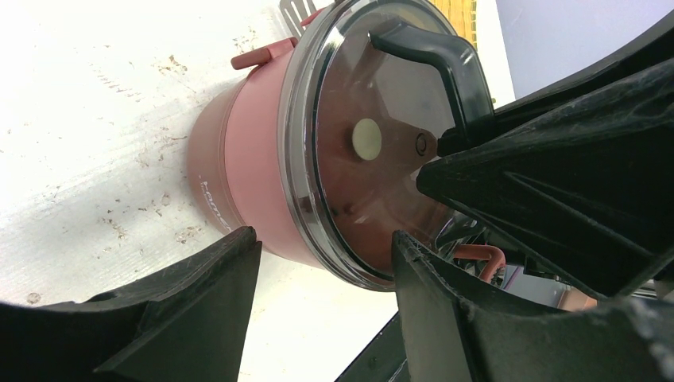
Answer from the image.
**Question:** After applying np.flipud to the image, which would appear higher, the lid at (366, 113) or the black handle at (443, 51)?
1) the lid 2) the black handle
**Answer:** 1

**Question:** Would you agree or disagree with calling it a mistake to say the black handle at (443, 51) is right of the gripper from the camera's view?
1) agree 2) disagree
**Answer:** 2

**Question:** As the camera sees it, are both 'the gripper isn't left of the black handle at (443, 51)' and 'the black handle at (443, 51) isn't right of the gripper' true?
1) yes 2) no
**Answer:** 2

